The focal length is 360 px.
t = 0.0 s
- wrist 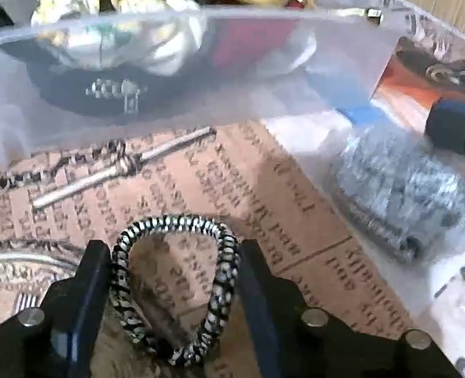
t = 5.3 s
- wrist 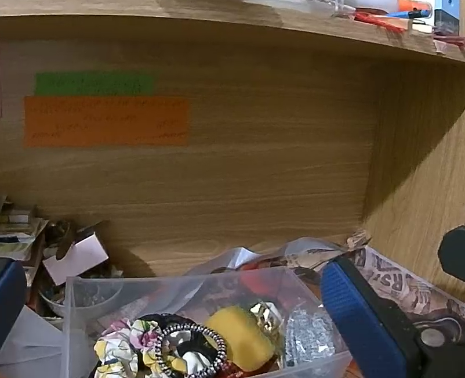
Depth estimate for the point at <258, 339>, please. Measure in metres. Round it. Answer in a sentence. From the viewpoint of this photo, the point at <258, 339> is 0.29 m away.
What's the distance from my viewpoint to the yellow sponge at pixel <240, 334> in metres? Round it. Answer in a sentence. From where the picture was taken, the yellow sponge at pixel <240, 334> is about 0.29 m away.
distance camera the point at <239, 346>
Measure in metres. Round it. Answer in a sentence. From where the picture was taken, the point at <239, 346> is about 0.28 m away.
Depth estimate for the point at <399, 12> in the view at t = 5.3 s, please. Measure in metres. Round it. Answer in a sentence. The point at <399, 12> in the view at t = 5.3 s sits 0.29 m from the camera.
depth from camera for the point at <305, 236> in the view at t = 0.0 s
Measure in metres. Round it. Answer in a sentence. The point at <305, 236> in the view at t = 0.0 s has a depth from the camera of 0.16 m.
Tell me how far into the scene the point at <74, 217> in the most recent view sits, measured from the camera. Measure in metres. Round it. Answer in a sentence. The range from the camera to the point at <74, 217> in the most recent view is 0.42 m.
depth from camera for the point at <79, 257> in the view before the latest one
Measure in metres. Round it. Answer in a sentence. As far as I can tell, the point at <79, 257> in the view before the latest one is 0.14 m from the camera.
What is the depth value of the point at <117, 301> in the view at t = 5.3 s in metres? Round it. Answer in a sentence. The camera is separated from the point at <117, 301> in the view at t = 5.3 s by 0.37 m.
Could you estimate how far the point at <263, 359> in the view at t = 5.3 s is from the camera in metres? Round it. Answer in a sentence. The distance from the camera to the point at <263, 359> in the view at t = 5.3 s is 0.28 m.
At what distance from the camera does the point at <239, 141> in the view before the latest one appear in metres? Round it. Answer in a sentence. As far as I can tell, the point at <239, 141> in the view before the latest one is 0.20 m from the camera.
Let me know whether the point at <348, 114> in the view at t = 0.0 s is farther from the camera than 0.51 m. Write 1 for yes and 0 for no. 0
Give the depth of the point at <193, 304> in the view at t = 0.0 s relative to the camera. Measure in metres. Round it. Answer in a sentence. The distance between the lens and the point at <193, 304> in the view at t = 0.0 s is 0.13 m.
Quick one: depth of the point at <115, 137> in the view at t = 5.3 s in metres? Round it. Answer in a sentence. The camera sees the point at <115, 137> in the view at t = 5.3 s at a depth of 0.41 m.
